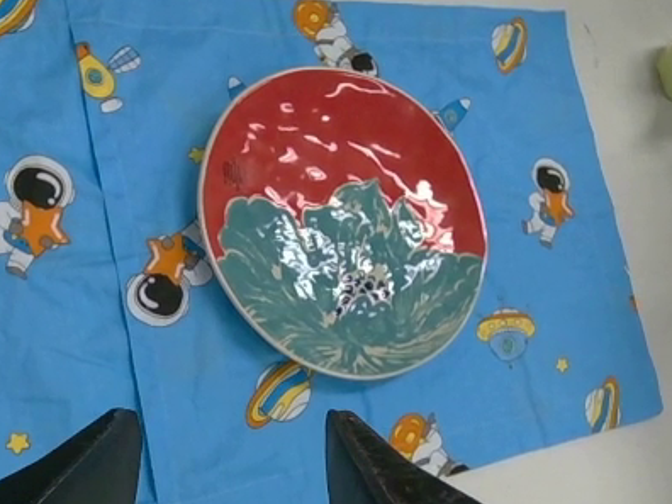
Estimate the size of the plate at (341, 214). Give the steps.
Physical span ≈ 21.2 cm
Edge pixels: (281, 74), (403, 370)
Span in pixels = √((403 - 281)² + (370 - 74)²) = 320 px
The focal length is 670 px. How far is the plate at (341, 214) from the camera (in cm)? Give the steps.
Distance = focal length × physical span / span in pixels = 670 × 21.2 / 320 = 44.4 cm
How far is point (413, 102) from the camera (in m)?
0.471
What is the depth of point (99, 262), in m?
0.399
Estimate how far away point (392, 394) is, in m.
0.456
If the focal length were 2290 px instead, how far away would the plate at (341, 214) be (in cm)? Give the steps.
Distance = focal length × physical span / span in pixels = 2290 × 21.2 / 320 = 151.7 cm
